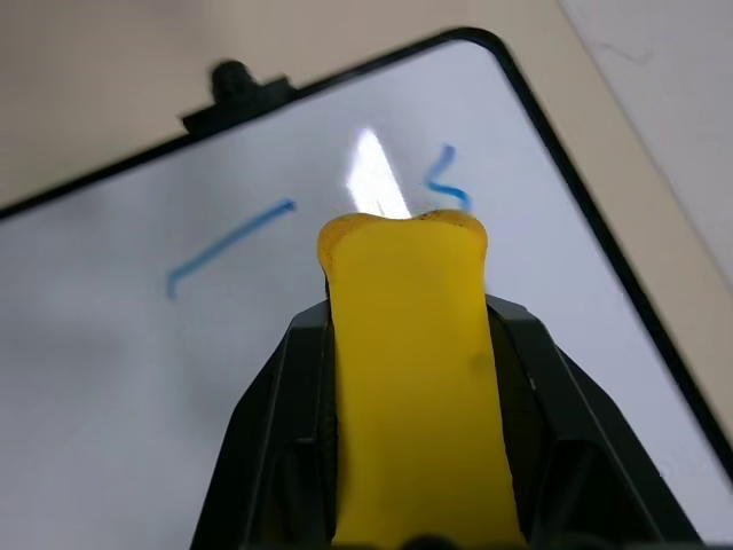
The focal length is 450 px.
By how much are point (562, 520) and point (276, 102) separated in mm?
126

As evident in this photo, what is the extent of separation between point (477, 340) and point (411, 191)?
2.33 inches

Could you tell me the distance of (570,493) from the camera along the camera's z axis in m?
0.06

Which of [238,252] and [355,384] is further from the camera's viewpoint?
[238,252]

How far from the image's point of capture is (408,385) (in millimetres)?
79

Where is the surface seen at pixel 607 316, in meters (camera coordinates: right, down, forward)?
(0.064, 0.011, 0.117)

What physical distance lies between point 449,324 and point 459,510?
0.03 metres

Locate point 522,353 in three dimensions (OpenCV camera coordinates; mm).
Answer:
(27, 13, 76)

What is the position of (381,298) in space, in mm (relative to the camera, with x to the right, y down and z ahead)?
(4, 4, 84)

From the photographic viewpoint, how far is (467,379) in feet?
0.26

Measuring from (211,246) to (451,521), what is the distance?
9.5 centimetres

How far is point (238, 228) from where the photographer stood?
0.430ft

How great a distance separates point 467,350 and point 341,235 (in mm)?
32

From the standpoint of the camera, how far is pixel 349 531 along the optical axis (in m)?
0.07

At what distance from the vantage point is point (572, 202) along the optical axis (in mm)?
129

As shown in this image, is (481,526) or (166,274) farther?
(166,274)

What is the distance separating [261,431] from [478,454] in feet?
0.12

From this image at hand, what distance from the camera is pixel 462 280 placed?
0.289 feet

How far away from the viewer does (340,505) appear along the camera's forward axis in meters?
0.07

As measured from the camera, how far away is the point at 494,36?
0.15 m
